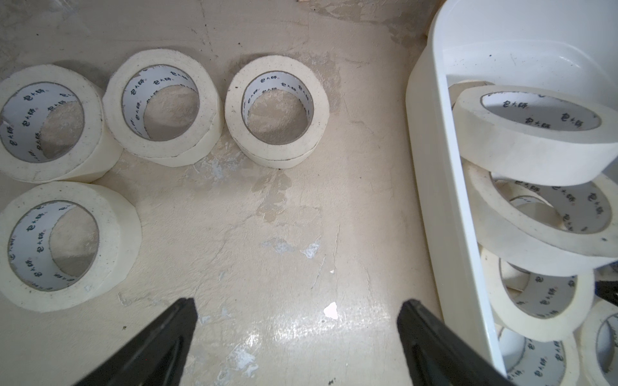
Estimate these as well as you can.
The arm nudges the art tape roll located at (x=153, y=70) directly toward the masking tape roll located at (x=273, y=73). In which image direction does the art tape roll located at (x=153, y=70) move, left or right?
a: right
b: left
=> a
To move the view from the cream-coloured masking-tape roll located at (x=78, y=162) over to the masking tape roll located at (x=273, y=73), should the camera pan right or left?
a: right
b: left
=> a
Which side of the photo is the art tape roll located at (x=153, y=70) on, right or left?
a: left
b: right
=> a
